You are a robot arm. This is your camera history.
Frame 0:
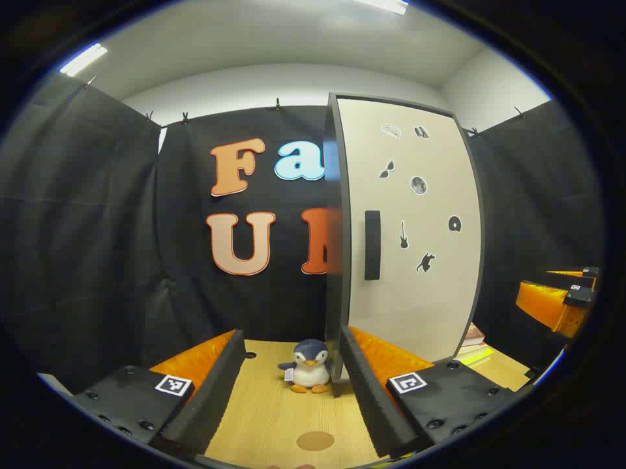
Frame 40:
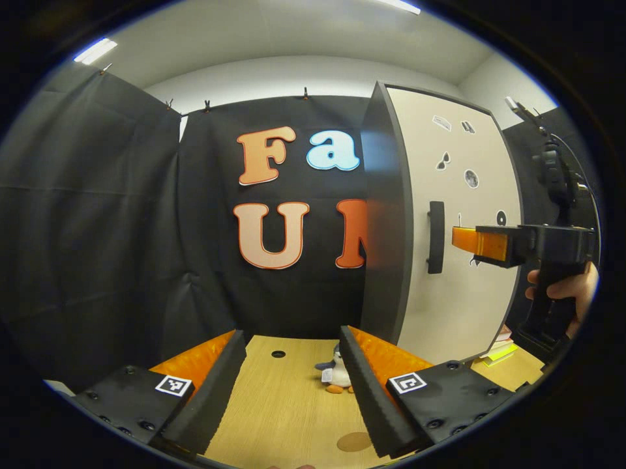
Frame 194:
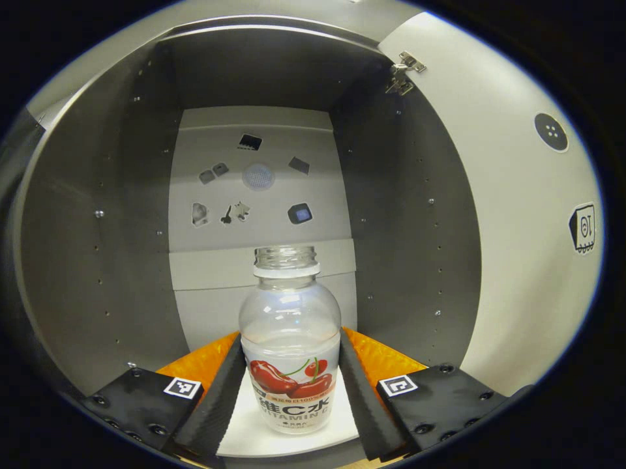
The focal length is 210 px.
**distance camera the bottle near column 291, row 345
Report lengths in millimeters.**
It's about 97 millimeters away.

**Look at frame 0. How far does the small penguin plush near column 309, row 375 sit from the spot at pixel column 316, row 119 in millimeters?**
About 1305 millimeters apart.

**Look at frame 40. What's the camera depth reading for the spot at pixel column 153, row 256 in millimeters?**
The spot at pixel column 153, row 256 sits about 665 millimeters away.

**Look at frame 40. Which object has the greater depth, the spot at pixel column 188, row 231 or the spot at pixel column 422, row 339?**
My answer is the spot at pixel column 188, row 231.

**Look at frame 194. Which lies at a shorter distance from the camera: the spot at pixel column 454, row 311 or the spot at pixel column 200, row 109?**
Pretty sure it's the spot at pixel column 454, row 311.

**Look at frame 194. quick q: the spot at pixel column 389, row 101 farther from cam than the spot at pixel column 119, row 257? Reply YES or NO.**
YES

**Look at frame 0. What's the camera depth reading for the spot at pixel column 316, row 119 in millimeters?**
It's about 1002 millimeters away.

